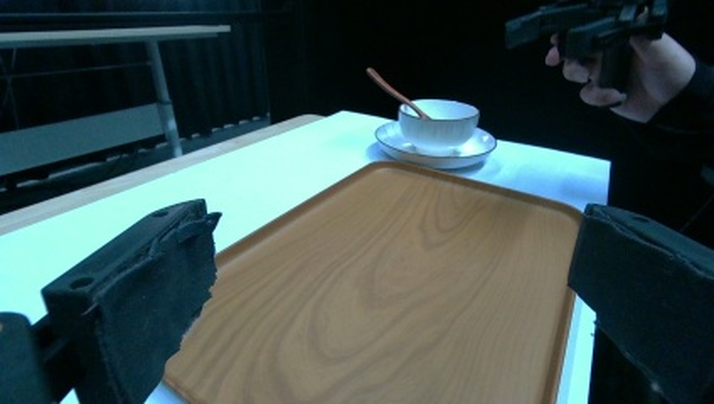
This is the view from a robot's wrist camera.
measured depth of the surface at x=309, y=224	37.9 centimetres
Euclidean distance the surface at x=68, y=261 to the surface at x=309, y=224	21.8 centimetres
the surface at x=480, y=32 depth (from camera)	81.6 centimetres
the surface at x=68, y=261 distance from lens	32.4 centimetres
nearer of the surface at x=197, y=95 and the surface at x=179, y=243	the surface at x=179, y=243
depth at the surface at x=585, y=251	8.3 centimetres
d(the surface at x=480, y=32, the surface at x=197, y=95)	188.1 centimetres
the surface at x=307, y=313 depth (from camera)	27.1 centimetres
